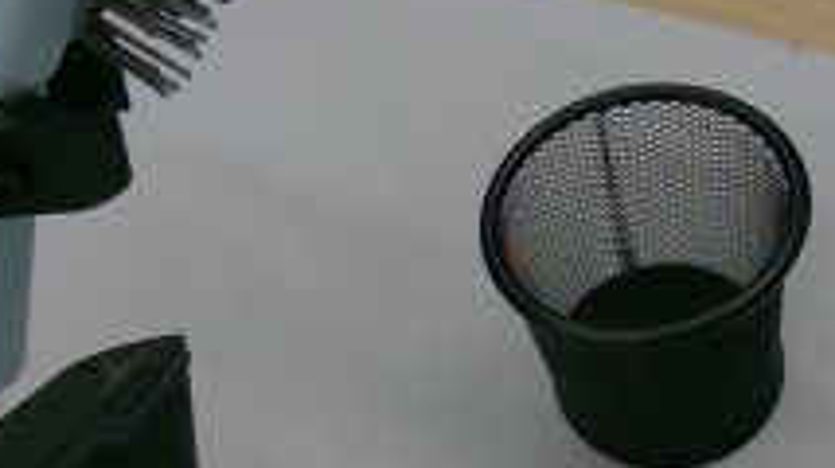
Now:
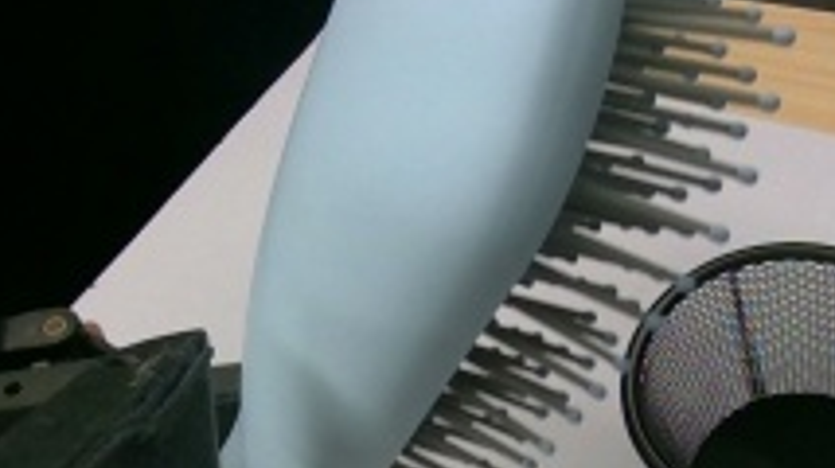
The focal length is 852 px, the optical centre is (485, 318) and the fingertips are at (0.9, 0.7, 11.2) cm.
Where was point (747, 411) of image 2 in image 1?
[617, 278]
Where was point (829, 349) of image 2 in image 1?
[698, 207]
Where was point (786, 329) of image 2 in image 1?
[655, 183]
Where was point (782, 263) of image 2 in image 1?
[654, 105]
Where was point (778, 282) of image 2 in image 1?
[649, 128]
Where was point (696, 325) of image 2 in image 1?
[561, 173]
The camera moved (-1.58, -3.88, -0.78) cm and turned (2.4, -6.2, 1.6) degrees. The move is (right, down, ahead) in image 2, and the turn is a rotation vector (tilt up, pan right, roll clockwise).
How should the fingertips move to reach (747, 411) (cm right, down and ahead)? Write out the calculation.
In image 1: (617, 278)
Lens distortion: small
Without the rotation = (617, 278) rotated by (-2.4, 6.2, -1.6) degrees = (712, 308)
Shift in y = 308 - 411 = -103 px
Pixels from centre = 308 - 318 = -10 px
Depth = (focal length * move down - pixels from centre * move ahead) / shift = (852 * (-3.88) - (-10) * (-0.78)) / (-103) = (-3305.76 - 7.8) / (-103) = -3313.56 / (-103) = 32.2 cm
Right of the camera = (x - centre x) * depth / focal length = (747 - 485) * 32.2 / 852 = 9.9 cm
Down from the camera = (y - centre y) * depth / focal length = (411 - 318) * 32.2 / 852 = 3.5 cm
Offset = (right, down, depth) - fingertips = (9.9, 3.5, 32.2) - (0.9, 0.7, 11.2) = (9.0, 2.8, 21.0) cm
Between the fingers? no
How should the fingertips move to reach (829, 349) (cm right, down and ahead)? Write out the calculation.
In image 1: (698, 207)
Lens distortion: small
Without the rotation = (698, 207) rotated by (-2.4, 6.2, -1.6) degrees = (795, 233)
Shift in y = 233 - 349 = -116 px
Pixels from centre = 233 - 318 = -85 px
Depth = (focal length * move down - pixels from centre * move ahead) / shift = (852 * (-3.88) - (-85) * (-0.78)) / (-116) = (-3305.76 - 66.3) / (-116) = -3372.06 / (-116) = 29.1 cm
Right of the camera = (x - centre x) * depth / focal length = (829 - 485) * 29.1 / 852 = 11.7 cm
Down from the camera = (y - centre y) * depth / focal length = (349 - 318) * 29.1 / 852 = 1.1 cm
Offset = (right, down, depth) - fingertips = (11.7, 1.1, 29.1) - (0.9, 0.7, 11.2) = (10.8, 0.4, 17.9) cm
Between the fingers? no
